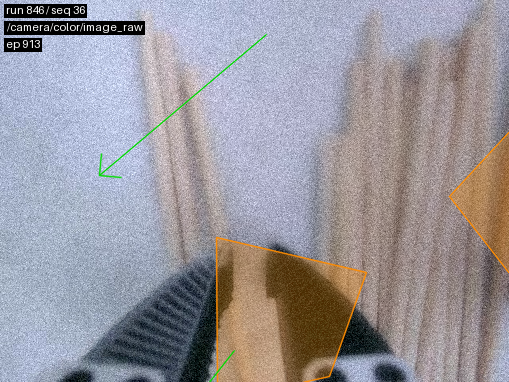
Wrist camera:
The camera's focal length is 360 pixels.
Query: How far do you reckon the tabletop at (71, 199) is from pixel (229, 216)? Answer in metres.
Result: 0.057 m
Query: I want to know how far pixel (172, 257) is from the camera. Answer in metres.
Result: 0.133 m
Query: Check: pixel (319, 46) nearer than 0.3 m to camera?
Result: yes
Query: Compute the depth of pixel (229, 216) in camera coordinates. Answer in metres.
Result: 0.132 m
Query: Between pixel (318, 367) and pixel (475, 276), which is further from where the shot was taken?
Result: pixel (475, 276)
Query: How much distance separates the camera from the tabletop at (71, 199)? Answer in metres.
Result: 0.130 m
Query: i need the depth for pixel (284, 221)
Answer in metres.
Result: 0.132 m
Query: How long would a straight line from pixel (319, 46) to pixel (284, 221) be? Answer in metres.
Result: 0.060 m
